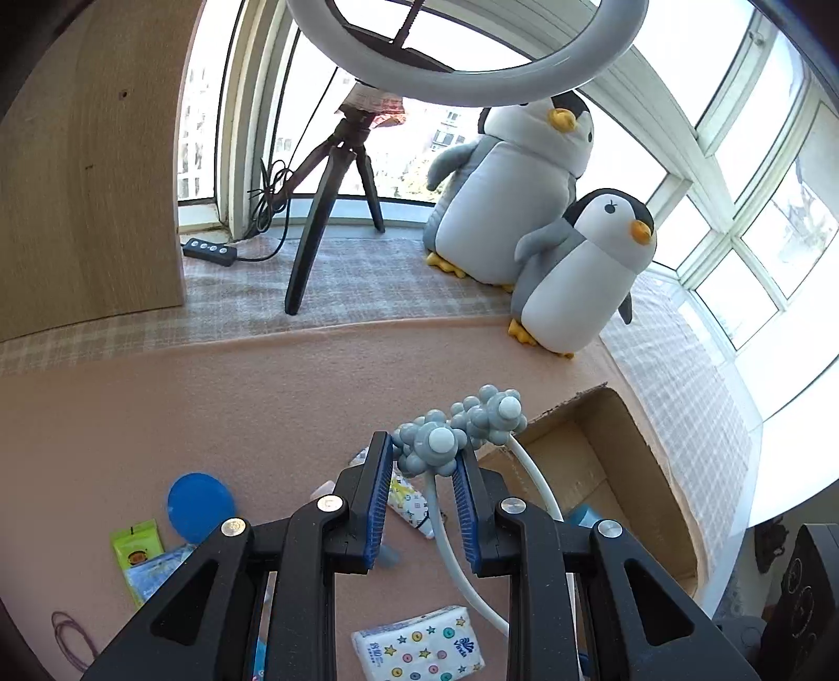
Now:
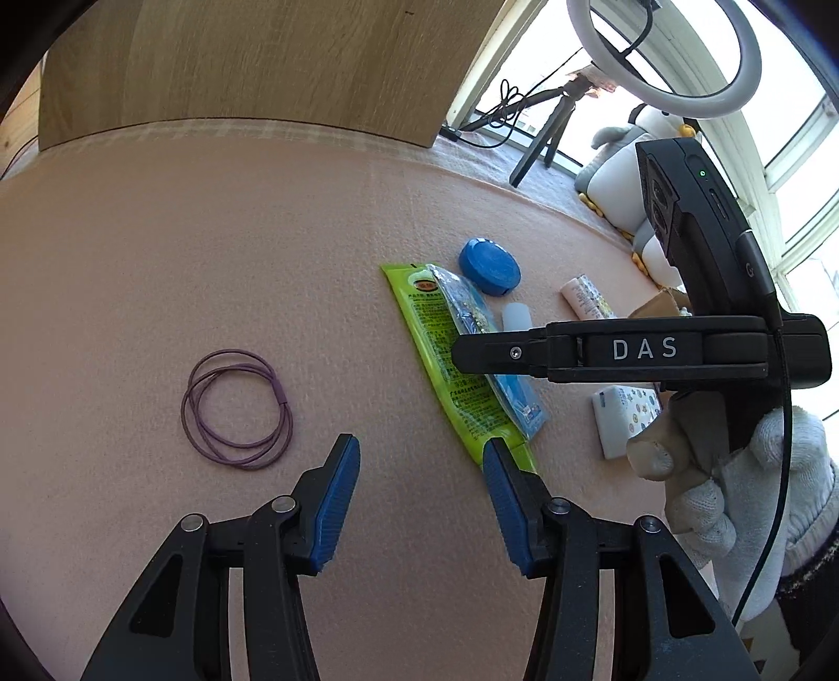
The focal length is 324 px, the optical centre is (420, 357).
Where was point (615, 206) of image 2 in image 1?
[476, 260]
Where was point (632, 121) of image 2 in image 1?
[481, 129]
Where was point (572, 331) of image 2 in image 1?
moved
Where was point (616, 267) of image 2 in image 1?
[466, 371]
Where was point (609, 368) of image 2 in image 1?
moved
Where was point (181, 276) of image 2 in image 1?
out of view
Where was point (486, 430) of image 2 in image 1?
out of view
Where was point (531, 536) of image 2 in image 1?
on the gripper
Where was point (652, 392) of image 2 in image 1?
[458, 614]
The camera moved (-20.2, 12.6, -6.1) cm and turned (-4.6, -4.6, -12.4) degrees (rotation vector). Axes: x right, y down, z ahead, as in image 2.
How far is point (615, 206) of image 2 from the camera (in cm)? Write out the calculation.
In image 1: (476, 260)
Lens distortion: too large to triangulate
Depth by eye ≈ 43.3 cm
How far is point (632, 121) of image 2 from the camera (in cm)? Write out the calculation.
In image 1: (481, 129)
Lens distortion: too large to triangulate
Depth by eye ≈ 34.7 cm
